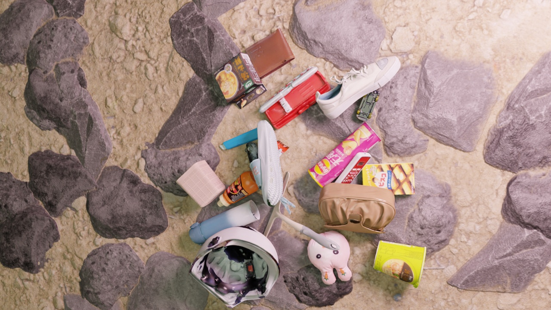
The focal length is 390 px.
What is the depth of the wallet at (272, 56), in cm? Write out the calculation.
Endpoints: (253, 64), (288, 43)
Real span ≈ 12.0 cm
Span in the image = √((288 - 253)² + (64 - 43)²) = 41 px
Depth = focal length × real span / span in the image = 390 × 12.0 / 41 = 114.1 cm
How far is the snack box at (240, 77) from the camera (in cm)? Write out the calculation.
Endpoints: (228, 61), (250, 102)
Real span ≈ 13.6 cm
Span in the image = √((250 - 228)² + (102 - 61)²) = 47 px
Depth = focal length × real span / span in the image = 390 × 13.6 / 47 = 112.9 cm
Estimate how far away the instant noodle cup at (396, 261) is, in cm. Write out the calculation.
Endpoints: (374, 258), (423, 268)
Real span ≈ 13.5 cm
Span in the image = √((423 - 374)² + (268 - 258)²) = 50 px
Depth = focal length × real span / span in the image = 390 × 13.5 / 50 = 105.3 cm
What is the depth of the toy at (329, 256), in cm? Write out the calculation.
Endpoints: (330, 230), (330, 284)
Real span ≈ 15.6 cm
Span in the image = 284 - 230 = 54 px
Depth = focal length × real span / span in the image = 390 × 15.6 / 54 = 112.7 cm
